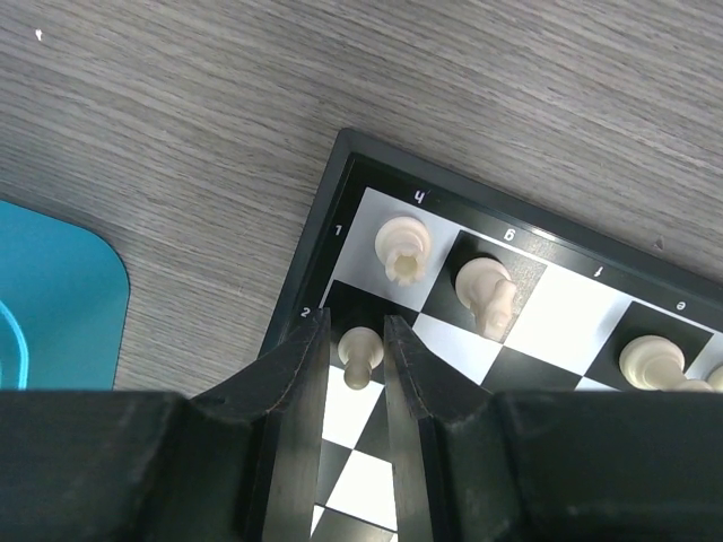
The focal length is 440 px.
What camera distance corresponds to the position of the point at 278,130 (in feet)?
0.493

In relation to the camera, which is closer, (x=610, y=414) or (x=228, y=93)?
(x=610, y=414)

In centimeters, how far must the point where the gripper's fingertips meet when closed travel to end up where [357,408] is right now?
3.7

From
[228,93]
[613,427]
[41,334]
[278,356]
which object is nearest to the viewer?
[613,427]

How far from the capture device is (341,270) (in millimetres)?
148

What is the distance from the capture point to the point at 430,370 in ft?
0.305

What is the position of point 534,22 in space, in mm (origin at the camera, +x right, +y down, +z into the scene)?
(53, -77, 136)

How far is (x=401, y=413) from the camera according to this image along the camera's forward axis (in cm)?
8.4

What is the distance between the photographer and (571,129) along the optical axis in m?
0.145

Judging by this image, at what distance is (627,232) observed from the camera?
0.509ft

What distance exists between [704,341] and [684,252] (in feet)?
0.104

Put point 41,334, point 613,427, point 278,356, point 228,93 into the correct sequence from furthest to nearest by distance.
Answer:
point 228,93 > point 41,334 > point 278,356 > point 613,427

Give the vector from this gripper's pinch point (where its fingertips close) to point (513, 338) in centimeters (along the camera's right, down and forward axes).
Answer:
(5.5, 0.5, 0.3)

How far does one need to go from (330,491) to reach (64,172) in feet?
0.520

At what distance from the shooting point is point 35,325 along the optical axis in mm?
125

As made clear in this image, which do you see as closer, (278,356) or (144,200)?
(278,356)

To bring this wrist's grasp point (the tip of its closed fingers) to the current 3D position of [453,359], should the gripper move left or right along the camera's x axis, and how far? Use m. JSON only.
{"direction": "right", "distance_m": 0.035}

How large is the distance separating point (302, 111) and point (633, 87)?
4.23 inches

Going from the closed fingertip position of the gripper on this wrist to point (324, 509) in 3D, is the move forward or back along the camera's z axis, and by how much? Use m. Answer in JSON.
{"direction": "forward", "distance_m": 0.033}

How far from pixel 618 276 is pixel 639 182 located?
0.034m

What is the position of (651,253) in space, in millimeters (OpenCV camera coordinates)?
(103, -6, 157)

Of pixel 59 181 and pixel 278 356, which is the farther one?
pixel 59 181

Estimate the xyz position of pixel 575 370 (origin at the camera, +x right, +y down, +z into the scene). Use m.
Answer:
(0.075, 0.035, 0.155)

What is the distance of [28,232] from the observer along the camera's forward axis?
149 mm

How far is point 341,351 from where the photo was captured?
0.153m

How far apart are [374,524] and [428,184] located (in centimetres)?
14.1

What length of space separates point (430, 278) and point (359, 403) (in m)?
0.055
